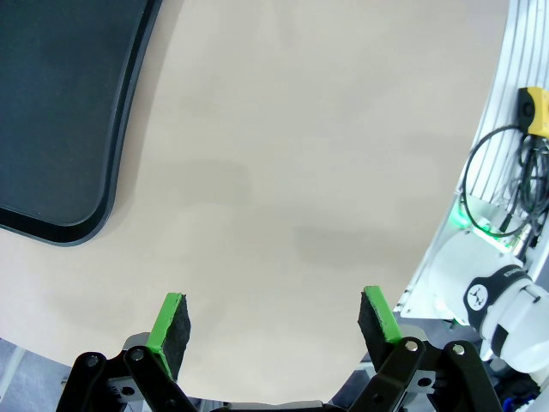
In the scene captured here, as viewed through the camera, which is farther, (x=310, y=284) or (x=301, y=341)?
(x=301, y=341)

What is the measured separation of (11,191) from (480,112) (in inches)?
17.89

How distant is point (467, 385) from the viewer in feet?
0.22

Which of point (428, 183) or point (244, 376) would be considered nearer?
point (428, 183)

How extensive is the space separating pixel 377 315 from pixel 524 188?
547 mm

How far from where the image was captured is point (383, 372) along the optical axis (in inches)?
3.04

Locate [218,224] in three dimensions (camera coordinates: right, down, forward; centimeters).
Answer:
(-4.6, 1.0, 25.5)

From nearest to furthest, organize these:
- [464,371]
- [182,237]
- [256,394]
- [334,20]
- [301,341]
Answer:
[464,371], [334,20], [182,237], [301,341], [256,394]

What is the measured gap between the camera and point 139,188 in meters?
0.23

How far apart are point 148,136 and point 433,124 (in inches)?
9.58

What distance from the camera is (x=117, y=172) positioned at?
0.21 m

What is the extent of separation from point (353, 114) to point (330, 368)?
294mm

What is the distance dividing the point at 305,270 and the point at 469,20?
11.63 inches

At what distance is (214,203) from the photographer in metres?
0.25

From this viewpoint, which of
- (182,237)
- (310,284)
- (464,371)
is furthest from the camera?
(310,284)

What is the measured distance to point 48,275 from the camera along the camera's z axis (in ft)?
0.81

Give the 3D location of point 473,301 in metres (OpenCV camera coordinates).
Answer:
(0.289, 0.130, 0.371)

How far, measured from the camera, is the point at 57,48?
0.580 feet

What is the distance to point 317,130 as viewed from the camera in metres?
0.24

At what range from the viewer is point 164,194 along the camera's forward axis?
0.783 ft

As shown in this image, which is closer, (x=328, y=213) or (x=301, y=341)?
(x=328, y=213)

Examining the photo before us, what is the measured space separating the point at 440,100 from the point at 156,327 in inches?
10.97

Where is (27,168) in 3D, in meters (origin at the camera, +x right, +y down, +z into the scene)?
(-0.212, -0.037, 0.207)
